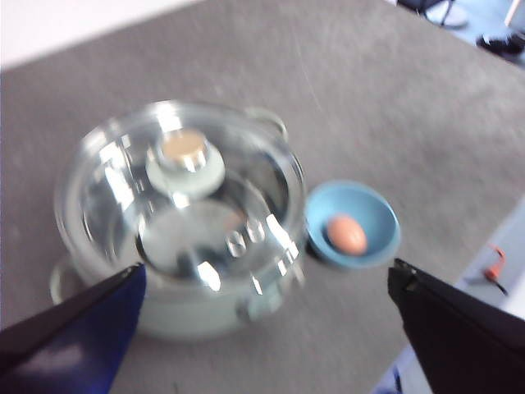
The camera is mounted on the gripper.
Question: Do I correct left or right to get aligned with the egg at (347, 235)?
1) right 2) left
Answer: 1) right

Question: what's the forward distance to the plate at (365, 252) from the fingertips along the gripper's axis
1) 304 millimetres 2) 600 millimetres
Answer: 1) 304 millimetres

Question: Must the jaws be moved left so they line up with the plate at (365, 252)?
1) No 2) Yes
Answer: 1) No

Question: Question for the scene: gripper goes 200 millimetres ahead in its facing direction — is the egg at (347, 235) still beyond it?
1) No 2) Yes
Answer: 2) Yes

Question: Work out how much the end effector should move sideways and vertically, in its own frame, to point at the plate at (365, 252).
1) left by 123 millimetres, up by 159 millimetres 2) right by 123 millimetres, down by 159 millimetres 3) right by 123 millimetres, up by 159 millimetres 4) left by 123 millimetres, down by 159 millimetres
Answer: 2) right by 123 millimetres, down by 159 millimetres

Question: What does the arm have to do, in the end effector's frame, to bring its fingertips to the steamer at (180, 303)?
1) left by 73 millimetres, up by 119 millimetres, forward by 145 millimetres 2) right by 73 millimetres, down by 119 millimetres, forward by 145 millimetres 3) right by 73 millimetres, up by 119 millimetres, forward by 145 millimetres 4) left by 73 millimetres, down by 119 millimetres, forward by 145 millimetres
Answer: 4) left by 73 millimetres, down by 119 millimetres, forward by 145 millimetres

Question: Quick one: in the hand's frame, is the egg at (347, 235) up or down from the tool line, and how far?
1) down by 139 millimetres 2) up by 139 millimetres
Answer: 1) down by 139 millimetres

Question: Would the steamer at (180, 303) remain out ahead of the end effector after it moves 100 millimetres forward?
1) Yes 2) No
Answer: 1) Yes

